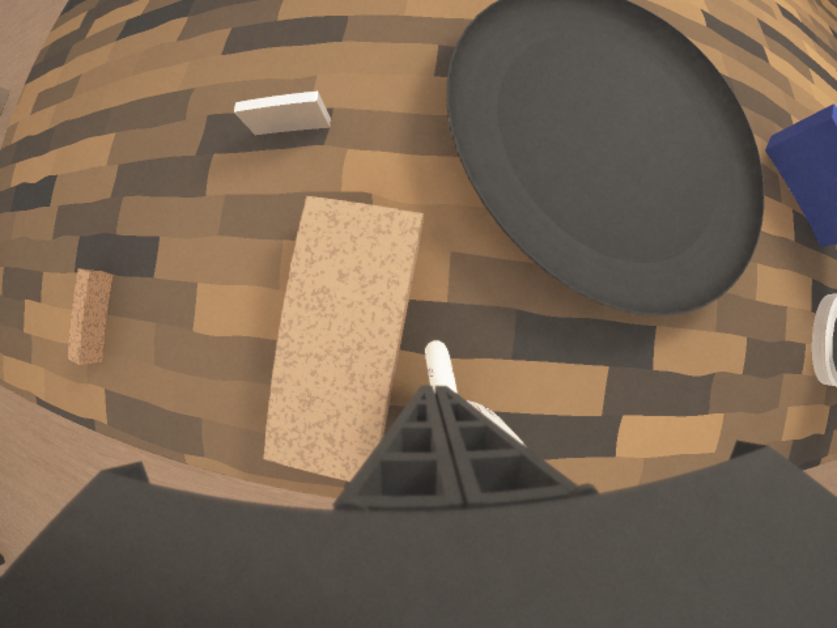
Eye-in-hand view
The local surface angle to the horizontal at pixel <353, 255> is 0 degrees.
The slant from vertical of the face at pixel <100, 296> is 0 degrees.
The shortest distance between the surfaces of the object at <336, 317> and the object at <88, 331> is 16.1 cm.
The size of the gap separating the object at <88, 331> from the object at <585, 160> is 25.5 cm.
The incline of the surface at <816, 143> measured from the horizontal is 90 degrees.
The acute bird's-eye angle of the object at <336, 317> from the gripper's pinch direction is 80 degrees.
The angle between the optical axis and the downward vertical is 1 degree.
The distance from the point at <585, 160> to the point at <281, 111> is 18.7 cm.
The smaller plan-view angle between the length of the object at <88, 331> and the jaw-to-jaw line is 78 degrees.
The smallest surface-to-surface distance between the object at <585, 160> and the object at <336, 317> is 3.1 cm.
